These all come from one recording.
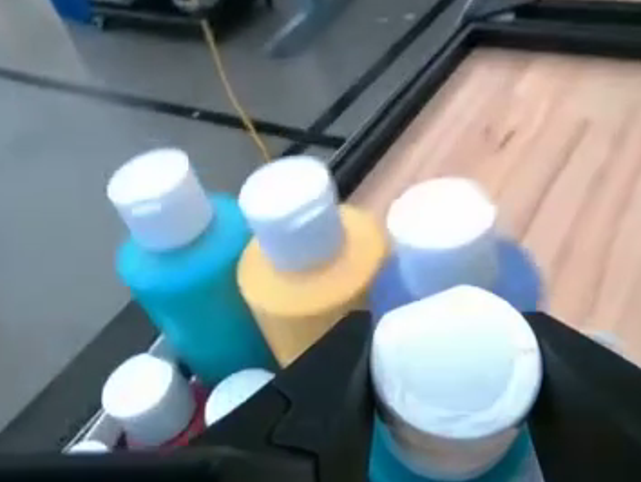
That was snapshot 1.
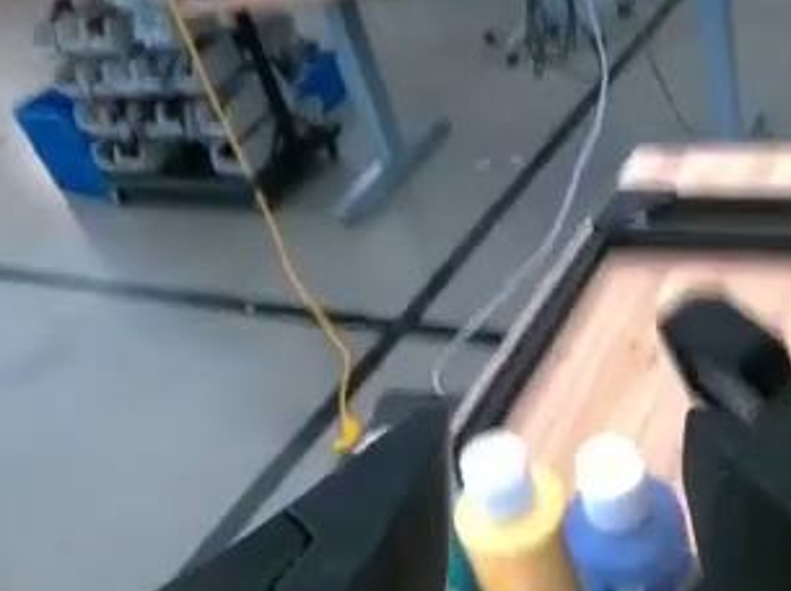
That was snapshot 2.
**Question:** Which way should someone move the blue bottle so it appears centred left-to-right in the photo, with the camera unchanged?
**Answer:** Left.

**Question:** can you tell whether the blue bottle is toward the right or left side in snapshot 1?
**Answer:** Left.

